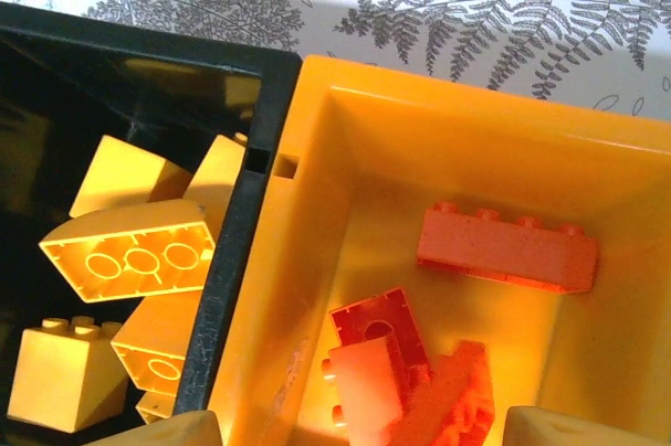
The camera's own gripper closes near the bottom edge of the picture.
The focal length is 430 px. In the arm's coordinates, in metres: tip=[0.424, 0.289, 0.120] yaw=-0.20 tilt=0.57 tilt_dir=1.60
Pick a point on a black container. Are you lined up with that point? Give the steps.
Black container: at (238, 277)
Where the gripper would land: (380, 393)
Offset right in the picture ≈ -0.039 m
Offset up in the picture ≈ 0.036 m
Picture right, in the arm's axes = (cos(yaw), sin(yaw)) = (cos(-0.20), sin(-0.20)) = (0.980, -0.199)
Picture up, in the arm's axes = (-sin(yaw), cos(yaw)) = (0.199, 0.980)
Move = offset right × picture right + offset up × picture up = -0.039 × (0.980, -0.199) + 0.036 × (0.199, 0.980) = (-0.031, 0.043) m
Target = tip + move = (0.424, 0.289) + (-0.031, 0.043) = (0.393, 0.332) m
Distance to move = √((-0.031)² + 0.043²) = 0.053 m
Lined up (within 0.02 m)? 0.053 ≥ 0.02, so no
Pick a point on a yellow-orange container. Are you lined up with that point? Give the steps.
Yellow-orange container: at (619, 199)
Where the gripper would land: (380, 393)
Offset right in the picture ≈ 0.077 m
Offset up in the picture ≈ 0.060 m
Picture right, in the arm's axes = (cos(yaw), sin(yaw)) = (cos(-0.20), sin(-0.20)) = (0.980, -0.199)
Picture up, in the arm's axes = (-sin(yaw), cos(yaw)) = (0.199, 0.980)
Move = offset right × picture right + offset up × picture up = 0.077 × (0.980, -0.199) + 0.060 × (0.199, 0.980) = (0.087, 0.043) m
Target = tip + move = (0.424, 0.289) + (0.087, 0.043) = (0.511, 0.332) m
Distance to move = √(0.087² + 0.043²) = 0.097 m
Lined up (within 0.02 m)? 0.097 ≥ 0.02, so no
